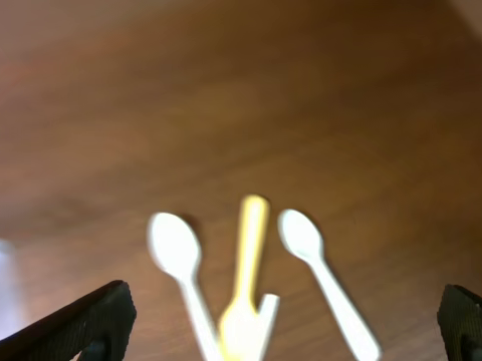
1. Suppose the outermost spoon @ (x=173, y=245) and the white spoon @ (x=300, y=235) switched positions. On which side of the outermost spoon @ (x=173, y=245) would the white spoon @ (x=300, y=235) then be, right or left?
left
2. Asked to hand over the right-hand one of the two as seen in the picture, which would you give, the white spoon @ (x=300, y=235) or the outermost spoon @ (x=173, y=245)?
the white spoon
